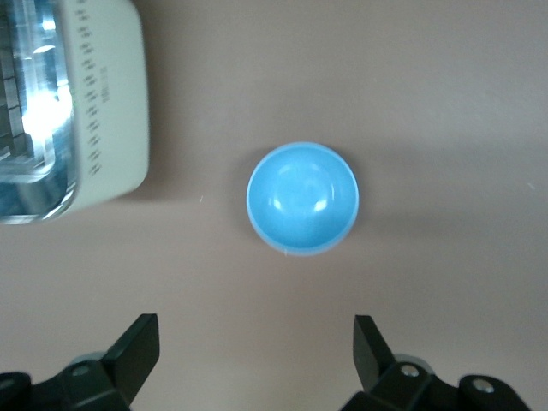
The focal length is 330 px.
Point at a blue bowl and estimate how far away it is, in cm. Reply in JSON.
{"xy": [301, 198], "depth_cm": 43.3}
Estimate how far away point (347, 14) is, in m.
0.40
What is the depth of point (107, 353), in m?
0.12
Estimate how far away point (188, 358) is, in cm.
50.8
